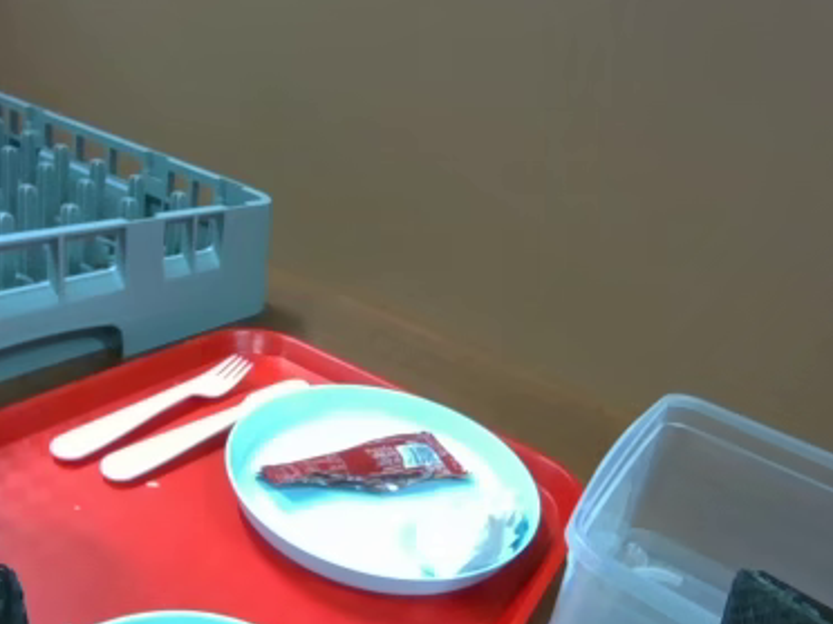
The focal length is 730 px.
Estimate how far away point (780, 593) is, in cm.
8.3
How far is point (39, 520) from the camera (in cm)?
35.6
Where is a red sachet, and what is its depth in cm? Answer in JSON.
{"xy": [397, 461], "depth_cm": 44.0}
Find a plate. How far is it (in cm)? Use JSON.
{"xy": [388, 542], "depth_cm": 38.7}
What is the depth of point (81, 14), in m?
0.804
